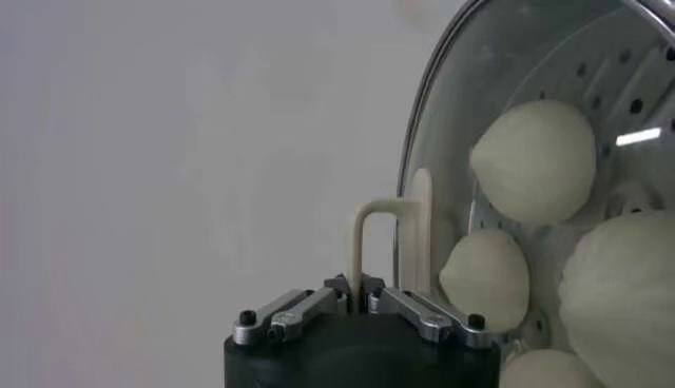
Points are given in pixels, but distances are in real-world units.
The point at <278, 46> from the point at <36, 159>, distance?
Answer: Roughly 38.5 centimeters.
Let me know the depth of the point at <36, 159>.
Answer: Roughly 49.1 centimeters.
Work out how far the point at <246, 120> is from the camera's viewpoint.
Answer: Roughly 50.9 centimeters.
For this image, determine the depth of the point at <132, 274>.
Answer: Roughly 48.3 centimeters.
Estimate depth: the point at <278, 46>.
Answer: Roughly 52.2 centimeters.
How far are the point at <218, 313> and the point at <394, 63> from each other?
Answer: Roughly 44.7 centimeters.
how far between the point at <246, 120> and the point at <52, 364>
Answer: Roughly 42.4 centimeters.
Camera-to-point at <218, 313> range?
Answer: Roughly 48.1 centimeters.
